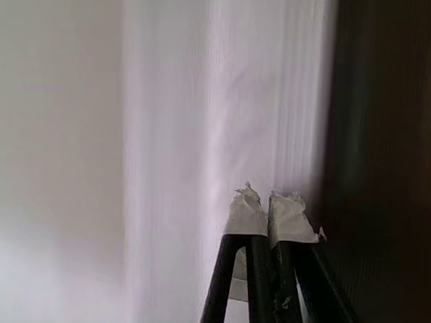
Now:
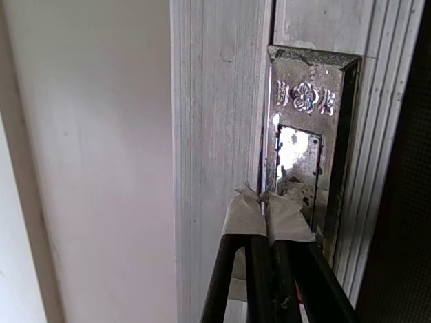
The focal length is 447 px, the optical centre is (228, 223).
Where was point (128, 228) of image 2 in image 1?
out of view
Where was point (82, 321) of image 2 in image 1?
out of view
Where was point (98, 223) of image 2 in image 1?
out of view
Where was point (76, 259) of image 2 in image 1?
out of view
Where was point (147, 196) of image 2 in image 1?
out of view
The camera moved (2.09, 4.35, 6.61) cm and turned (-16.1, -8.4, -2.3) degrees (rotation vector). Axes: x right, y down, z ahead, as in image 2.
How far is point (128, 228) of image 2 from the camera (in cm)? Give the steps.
In image 1: out of view, so can't triangulate
Depth ≈ 59.0 cm
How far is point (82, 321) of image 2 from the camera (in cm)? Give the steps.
In image 1: out of view, so can't triangulate
Depth ≈ 85.2 cm
